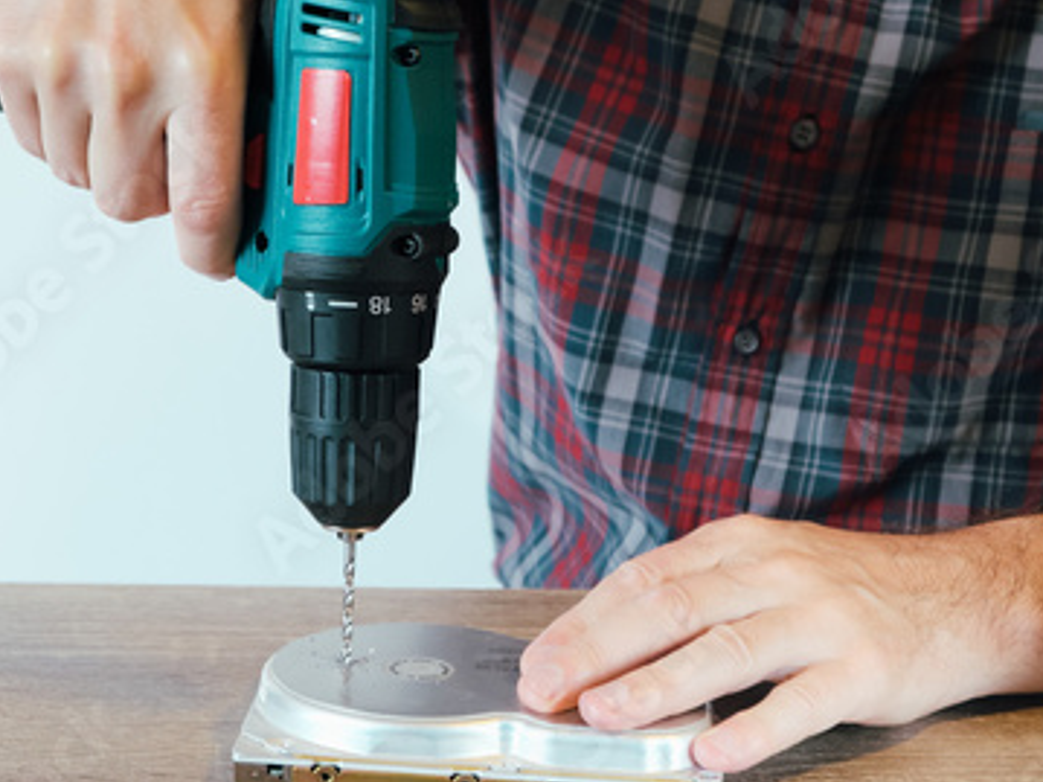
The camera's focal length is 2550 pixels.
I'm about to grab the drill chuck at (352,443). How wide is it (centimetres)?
The drill chuck at (352,443): about 3.8 cm.
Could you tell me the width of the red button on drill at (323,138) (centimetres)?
Roughly 1.4 cm.
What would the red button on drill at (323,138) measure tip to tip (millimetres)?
That's around 39 mm.
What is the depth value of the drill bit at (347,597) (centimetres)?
It's roughly 83.1 cm from the lens.
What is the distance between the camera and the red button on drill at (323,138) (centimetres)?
About 77.0 cm.
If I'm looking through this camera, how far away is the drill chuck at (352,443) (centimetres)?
It's 78.3 cm away.
